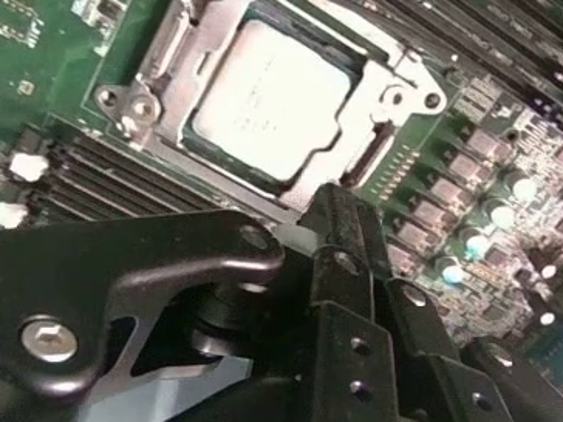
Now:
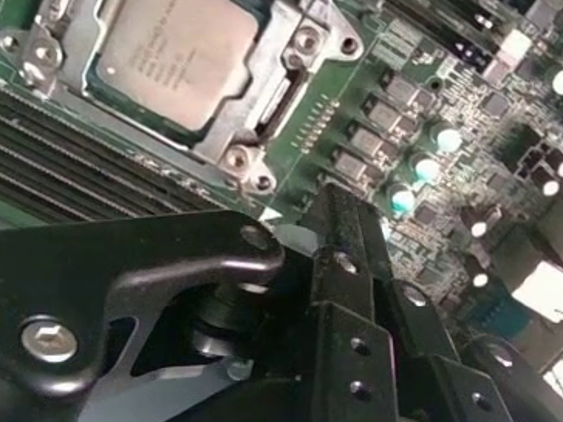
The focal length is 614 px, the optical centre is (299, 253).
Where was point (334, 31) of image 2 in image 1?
[420, 87]
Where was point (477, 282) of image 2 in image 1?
[544, 320]
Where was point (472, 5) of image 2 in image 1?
[552, 63]
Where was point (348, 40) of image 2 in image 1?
[431, 95]
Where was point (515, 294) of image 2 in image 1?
out of view
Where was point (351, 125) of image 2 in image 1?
[430, 174]
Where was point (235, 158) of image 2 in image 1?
hidden
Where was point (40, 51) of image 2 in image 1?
[139, 106]
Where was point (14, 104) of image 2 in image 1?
[109, 154]
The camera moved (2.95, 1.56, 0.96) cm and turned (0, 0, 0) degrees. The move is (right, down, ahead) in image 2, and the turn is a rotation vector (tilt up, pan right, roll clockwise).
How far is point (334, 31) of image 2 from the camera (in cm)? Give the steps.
In image 1: (420, 87)
Lens distortion: small
Without the rotation = (420, 87) rotated by (0, 0, 0) degrees = (420, 87)
Parallax in x = 420 − 334 = 86 px
Pixels from centre = 420 − 299 = 121 px
Depth = (focal length × move right − pixels from centre × move ahead) ÷ parallax = (614 × 2.95 − 121 × 0.96) ÷ 86 = (1811.3 − 116.16) ÷ 86 = 1695.14 ÷ 86 = 19.7 cm
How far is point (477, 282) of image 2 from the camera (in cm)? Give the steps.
In image 1: (544, 320)
Lens distortion: small
Without the rotation = (544, 320) rotated by (0, 0, 0) degrees = (544, 320)
Parallax in x = 544 − 477 = 67 px
Pixels from centre = 544 − 299 = 245 px
Depth = (focal length × move right − pixels from centre × move ahead) ÷ parallax = (614 × 2.95 − 245 × 0.96) ÷ 67 = (1811.3 − 235.2) ÷ 67 = 1576.1 ÷ 67 = 23.5 cm
